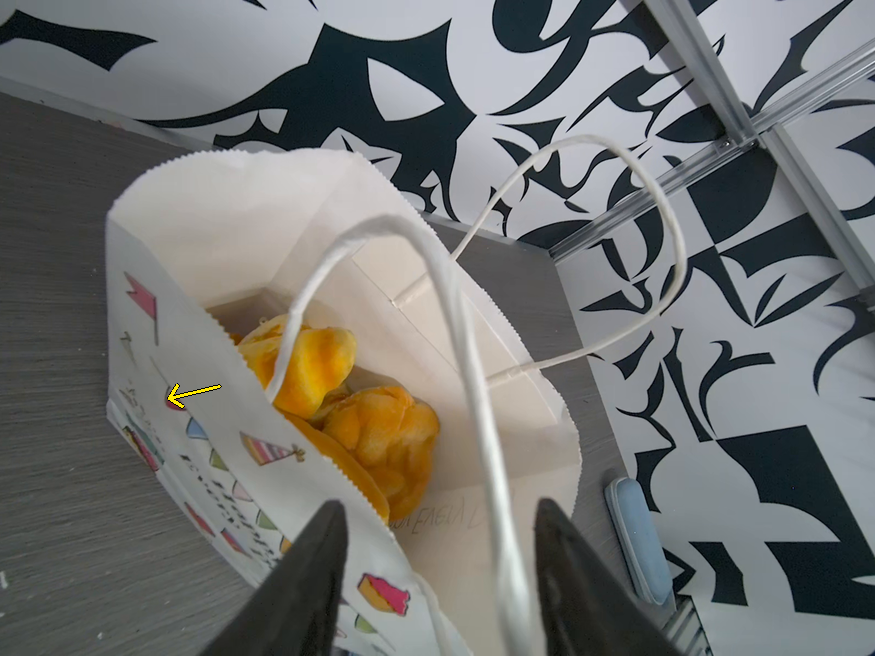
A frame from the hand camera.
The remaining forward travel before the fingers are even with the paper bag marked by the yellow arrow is 6.3 centimeters.
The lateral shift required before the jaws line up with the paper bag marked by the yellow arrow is 10.8 centimeters to the left.
